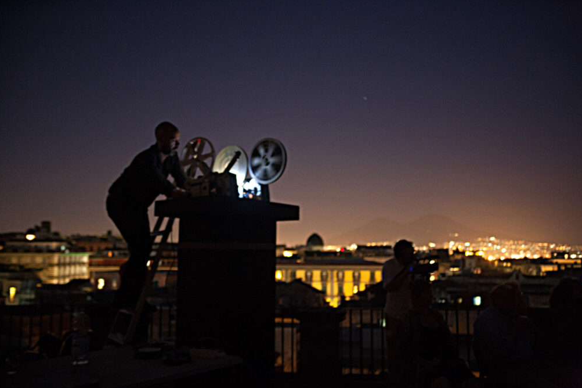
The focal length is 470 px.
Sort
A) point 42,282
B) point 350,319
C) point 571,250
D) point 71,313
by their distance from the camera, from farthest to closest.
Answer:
point 42,282, point 571,250, point 71,313, point 350,319

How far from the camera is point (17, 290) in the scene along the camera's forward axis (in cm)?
5988

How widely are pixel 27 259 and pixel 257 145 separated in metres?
87.3

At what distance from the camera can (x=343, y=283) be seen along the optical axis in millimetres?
76919

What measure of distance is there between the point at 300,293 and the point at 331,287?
33391 millimetres

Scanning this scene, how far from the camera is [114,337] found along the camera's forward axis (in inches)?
167

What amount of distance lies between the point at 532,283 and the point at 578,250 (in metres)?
32.6

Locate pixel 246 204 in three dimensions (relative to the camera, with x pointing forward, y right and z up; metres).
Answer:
(3.88, -0.37, -0.09)

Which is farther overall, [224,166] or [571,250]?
[571,250]

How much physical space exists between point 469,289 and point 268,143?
42526 mm

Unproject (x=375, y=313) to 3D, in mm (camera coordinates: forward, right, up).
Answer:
(32855, 5895, -8296)

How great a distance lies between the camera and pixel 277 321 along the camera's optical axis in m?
24.1

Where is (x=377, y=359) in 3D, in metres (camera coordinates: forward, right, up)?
(19.37, 3.55, -6.77)

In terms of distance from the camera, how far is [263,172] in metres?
4.42

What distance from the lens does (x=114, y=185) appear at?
446 centimetres

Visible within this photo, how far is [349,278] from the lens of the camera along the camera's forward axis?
252 ft

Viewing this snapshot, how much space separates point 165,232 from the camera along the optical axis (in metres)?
4.39

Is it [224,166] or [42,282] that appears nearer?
[224,166]

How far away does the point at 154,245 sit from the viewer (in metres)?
4.75

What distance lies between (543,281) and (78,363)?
144 ft

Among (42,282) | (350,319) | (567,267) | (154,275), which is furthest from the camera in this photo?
(42,282)

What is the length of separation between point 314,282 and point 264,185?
7551 cm

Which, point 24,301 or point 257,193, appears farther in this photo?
point 24,301
